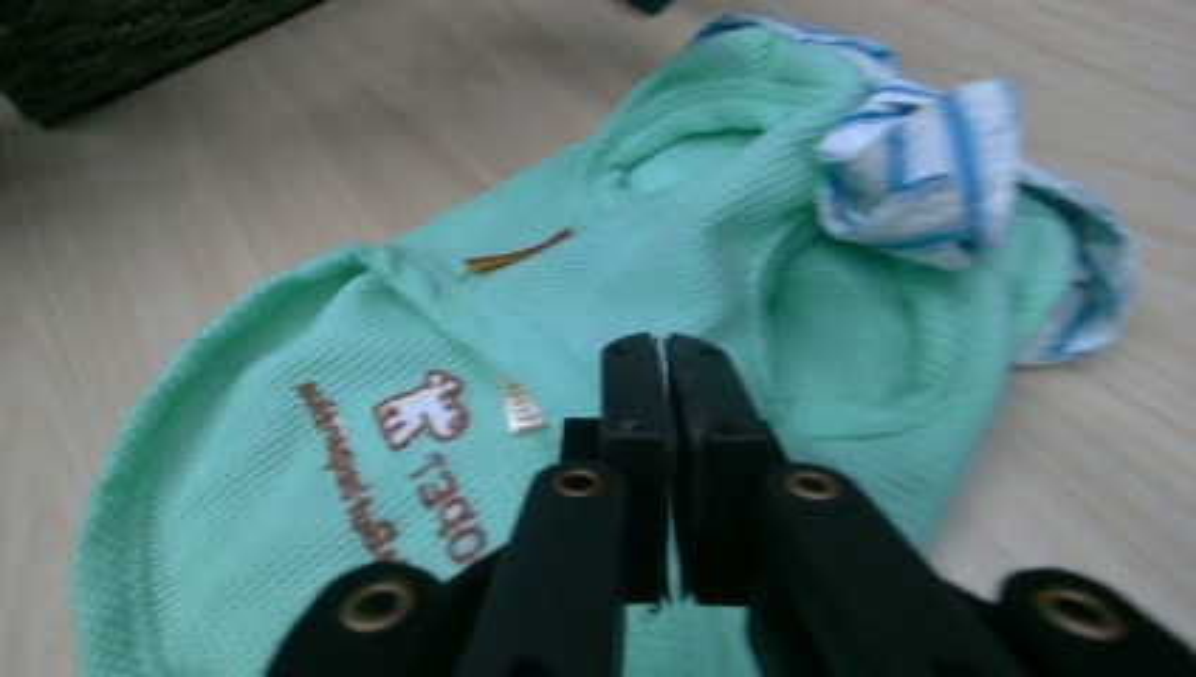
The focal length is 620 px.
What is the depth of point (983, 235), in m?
0.127
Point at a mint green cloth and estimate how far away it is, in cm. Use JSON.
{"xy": [275, 480], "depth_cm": 15.7}
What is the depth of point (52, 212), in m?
0.238
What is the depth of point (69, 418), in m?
0.183
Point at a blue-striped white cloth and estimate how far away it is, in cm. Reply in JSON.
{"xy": [929, 173], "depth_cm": 12.6}
